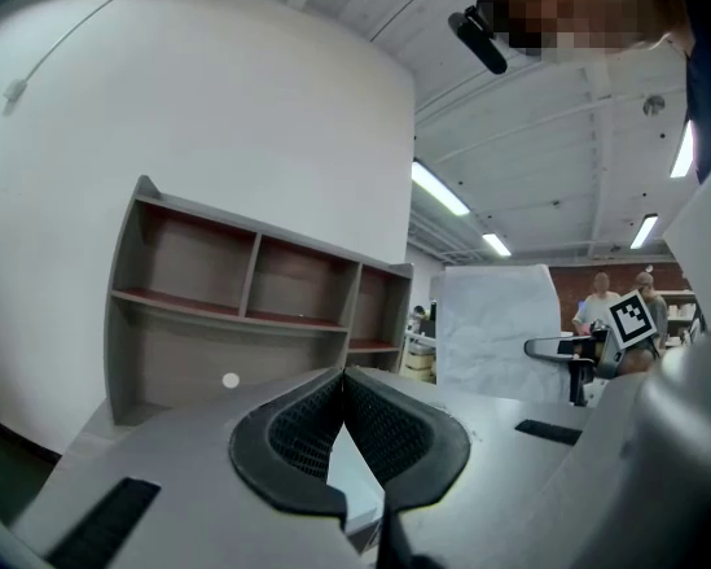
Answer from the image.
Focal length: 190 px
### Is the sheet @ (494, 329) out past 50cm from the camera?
no

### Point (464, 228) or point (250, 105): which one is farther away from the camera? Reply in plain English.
The more distant is point (464, 228).

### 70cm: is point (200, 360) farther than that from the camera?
no

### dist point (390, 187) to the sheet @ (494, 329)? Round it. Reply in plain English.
~77cm

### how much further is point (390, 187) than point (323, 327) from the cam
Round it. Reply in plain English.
My estimate is 32cm.

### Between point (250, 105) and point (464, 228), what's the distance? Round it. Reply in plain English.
Somewhere around 401cm.

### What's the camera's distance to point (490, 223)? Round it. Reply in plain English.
The camera is 319cm from point (490, 223).

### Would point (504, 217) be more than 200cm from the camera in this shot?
yes

